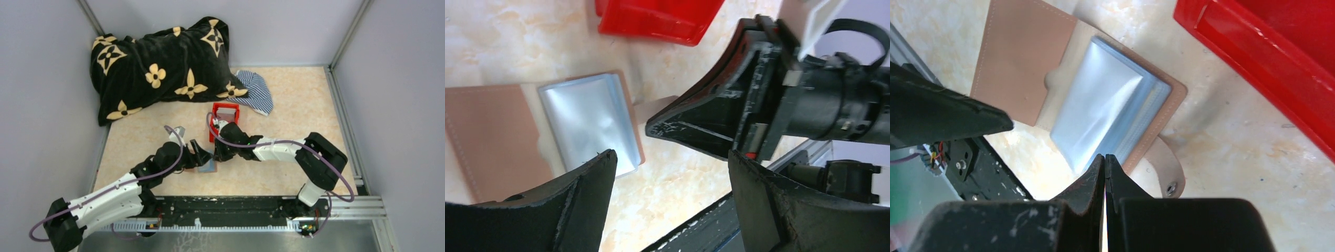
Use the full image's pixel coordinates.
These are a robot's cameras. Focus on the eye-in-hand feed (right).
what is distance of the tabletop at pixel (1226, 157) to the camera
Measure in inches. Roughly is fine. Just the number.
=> 6
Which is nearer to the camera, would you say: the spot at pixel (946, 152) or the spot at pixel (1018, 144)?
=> spot at pixel (1018, 144)
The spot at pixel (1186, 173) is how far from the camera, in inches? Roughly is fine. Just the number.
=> 7
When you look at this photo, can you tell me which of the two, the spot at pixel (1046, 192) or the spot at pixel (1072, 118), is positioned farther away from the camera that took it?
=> spot at pixel (1046, 192)
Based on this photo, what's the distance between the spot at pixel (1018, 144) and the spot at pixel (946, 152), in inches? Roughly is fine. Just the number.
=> 6
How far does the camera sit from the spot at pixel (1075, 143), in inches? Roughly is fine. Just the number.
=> 8
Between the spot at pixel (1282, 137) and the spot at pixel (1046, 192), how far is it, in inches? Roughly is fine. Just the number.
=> 9
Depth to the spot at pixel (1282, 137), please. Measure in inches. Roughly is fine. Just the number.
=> 5
